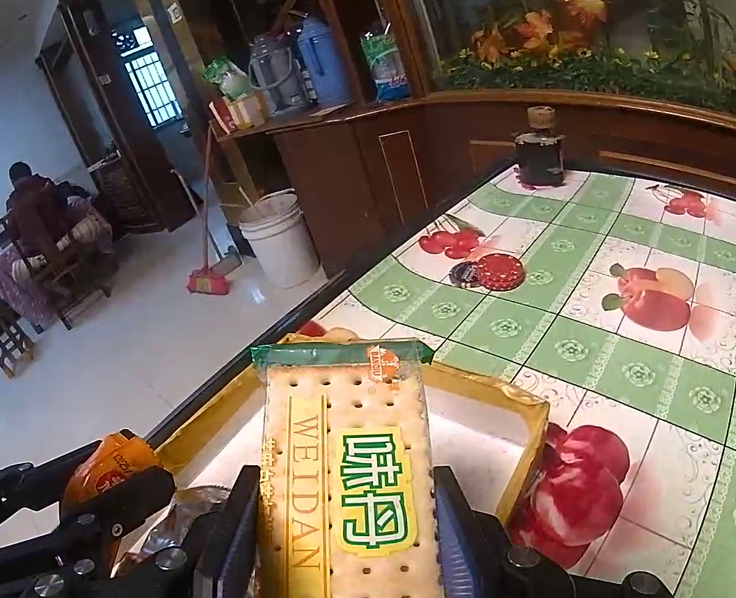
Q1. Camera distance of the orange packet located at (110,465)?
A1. 14.8 cm or so.

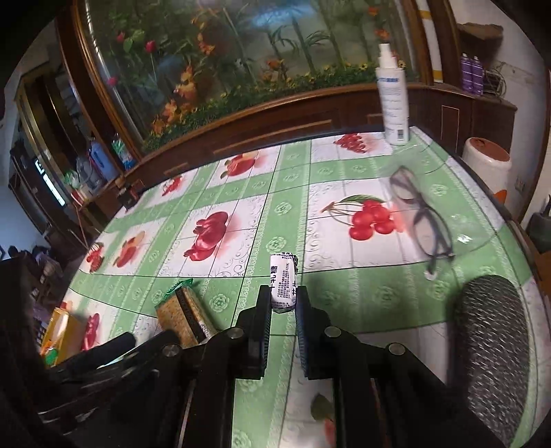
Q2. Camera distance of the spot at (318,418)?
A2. 10.3 cm or so.

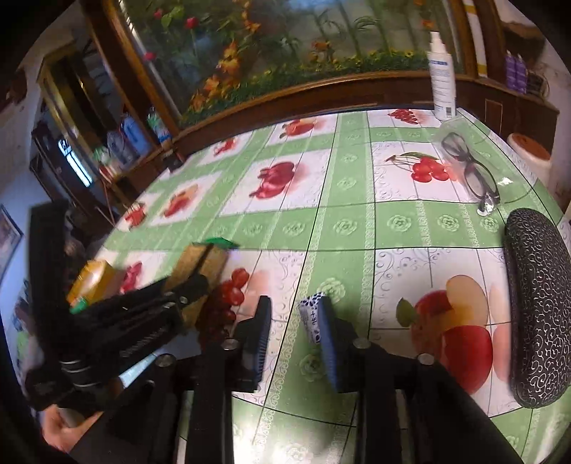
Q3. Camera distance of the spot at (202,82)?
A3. 94.6 cm or so.

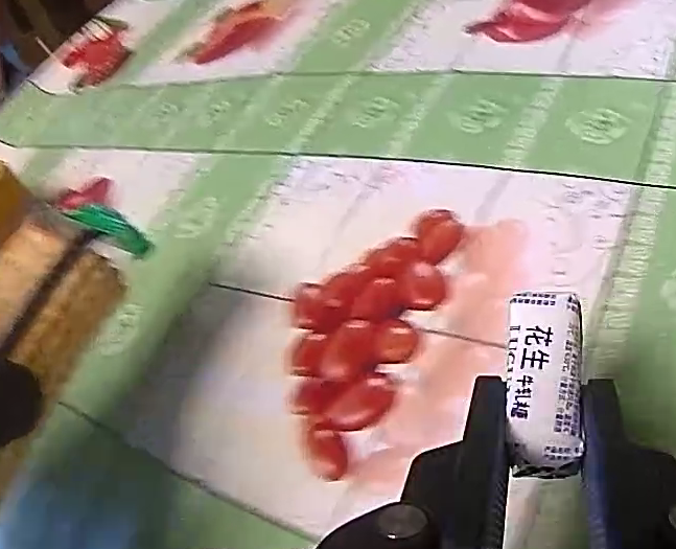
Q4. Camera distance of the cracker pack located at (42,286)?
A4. 17.0 cm or so.

